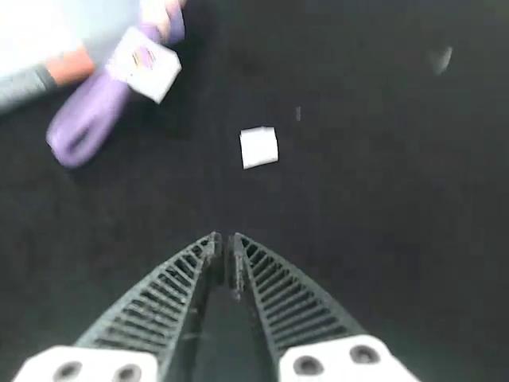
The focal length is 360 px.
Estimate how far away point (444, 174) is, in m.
0.236
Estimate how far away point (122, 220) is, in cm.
19.3
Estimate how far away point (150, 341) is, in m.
0.085
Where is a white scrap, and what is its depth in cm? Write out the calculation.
Location: (258, 148)
Opposite edges: (241, 149), (277, 144)
Apparent size = √((277 - 241)² + (149 - 144)²) = 36 px
Actual size ≈ 2.3 cm
Distance = focal length · actual size / apparent size = 360 · 2.3 / 36 = 23.0 cm
